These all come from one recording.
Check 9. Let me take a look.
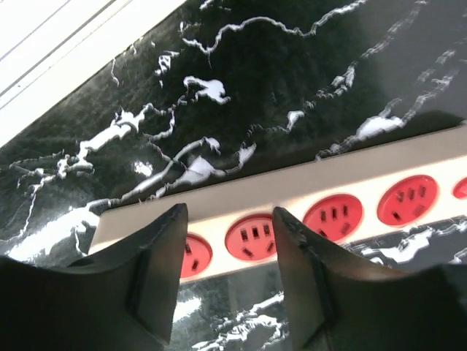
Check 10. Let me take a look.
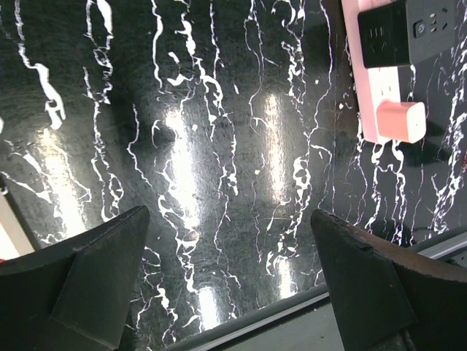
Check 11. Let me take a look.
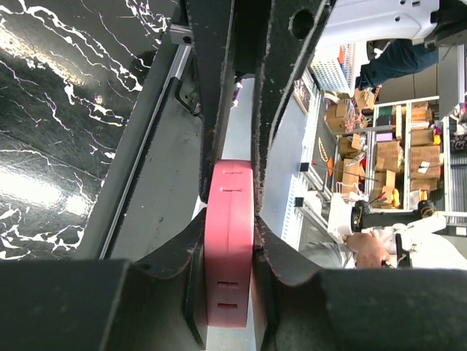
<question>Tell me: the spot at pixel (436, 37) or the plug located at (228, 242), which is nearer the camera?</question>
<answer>Pretty sure it's the plug located at (228, 242).</answer>
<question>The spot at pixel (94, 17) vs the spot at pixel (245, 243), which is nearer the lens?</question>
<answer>the spot at pixel (245, 243)</answer>
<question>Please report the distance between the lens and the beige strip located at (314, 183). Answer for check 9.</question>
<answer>15.6 centimeters.</answer>
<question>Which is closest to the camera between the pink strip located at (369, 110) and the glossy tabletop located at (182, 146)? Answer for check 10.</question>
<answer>The glossy tabletop is the nearer one.</answer>
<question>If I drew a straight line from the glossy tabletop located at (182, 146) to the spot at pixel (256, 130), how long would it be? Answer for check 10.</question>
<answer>Best guess: 8.4 centimeters.</answer>
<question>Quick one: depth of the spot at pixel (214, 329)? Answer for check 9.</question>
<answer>The spot at pixel (214, 329) sits about 25.8 centimeters away.</answer>
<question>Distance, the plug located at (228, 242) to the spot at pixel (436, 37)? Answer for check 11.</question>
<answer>40.5 centimeters</answer>
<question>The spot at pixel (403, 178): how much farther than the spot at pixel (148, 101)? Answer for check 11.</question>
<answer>Around 309.3 centimeters, I think.</answer>
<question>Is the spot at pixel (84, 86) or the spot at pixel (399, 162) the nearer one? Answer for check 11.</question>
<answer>Looks like the spot at pixel (84, 86).</answer>
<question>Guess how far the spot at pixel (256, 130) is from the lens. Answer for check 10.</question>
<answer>Around 31.7 centimeters.</answer>
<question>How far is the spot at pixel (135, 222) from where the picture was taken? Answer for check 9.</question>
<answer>It's about 16.0 centimeters away.</answer>
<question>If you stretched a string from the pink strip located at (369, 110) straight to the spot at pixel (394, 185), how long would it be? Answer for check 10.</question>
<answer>The distance is about 15.1 centimeters.</answer>
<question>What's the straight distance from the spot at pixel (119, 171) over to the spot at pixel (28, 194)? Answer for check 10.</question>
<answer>I get 7.9 centimeters.</answer>
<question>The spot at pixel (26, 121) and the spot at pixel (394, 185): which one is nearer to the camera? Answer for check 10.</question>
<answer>That's the spot at pixel (26, 121).</answer>
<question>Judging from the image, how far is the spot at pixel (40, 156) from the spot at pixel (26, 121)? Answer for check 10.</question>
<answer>Roughly 3.1 centimeters in a straight line.</answer>
